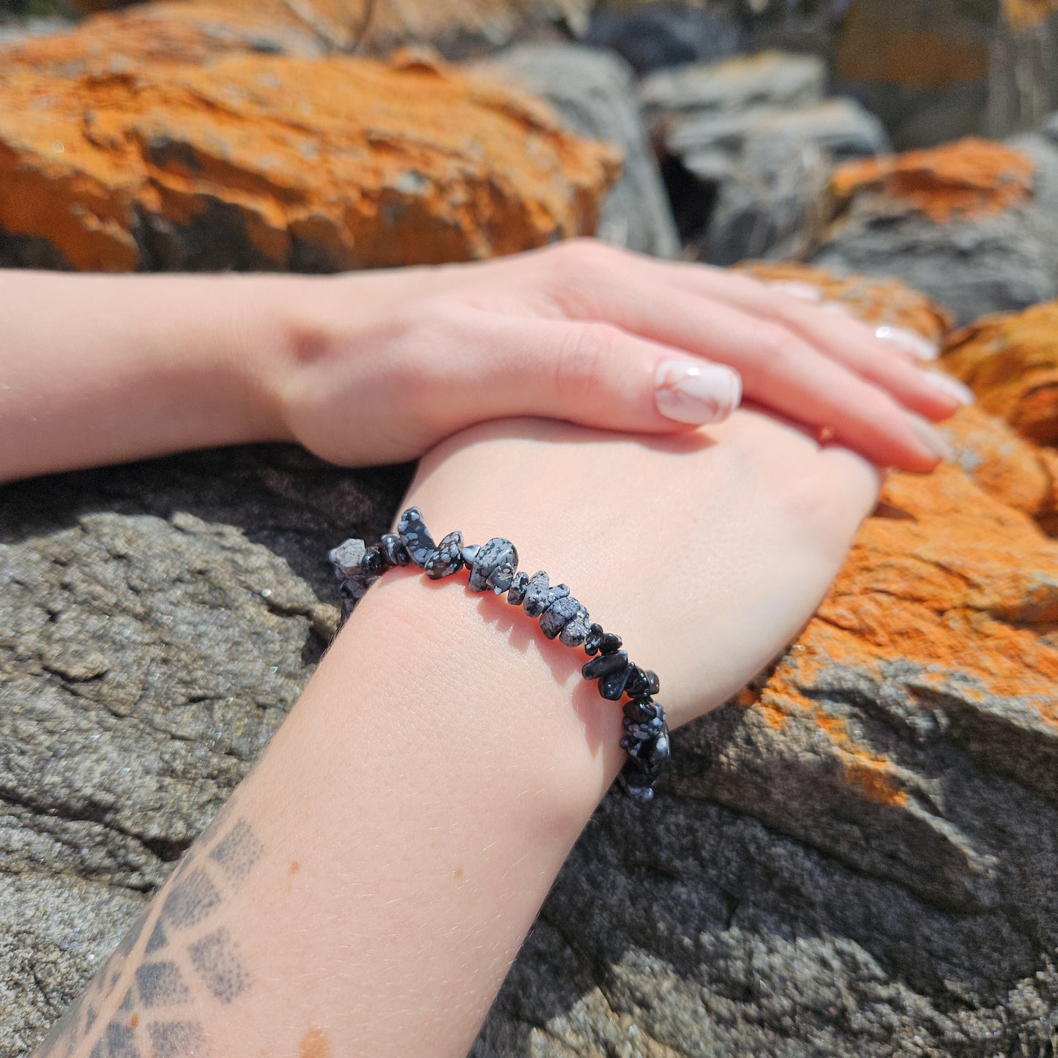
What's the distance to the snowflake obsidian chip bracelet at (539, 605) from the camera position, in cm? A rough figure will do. 16 centimetres
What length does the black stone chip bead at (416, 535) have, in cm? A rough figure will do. 1 centimetre
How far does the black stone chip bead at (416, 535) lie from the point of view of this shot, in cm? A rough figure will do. 17 centimetres
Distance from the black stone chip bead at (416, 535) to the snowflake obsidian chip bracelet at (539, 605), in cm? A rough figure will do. 3 centimetres
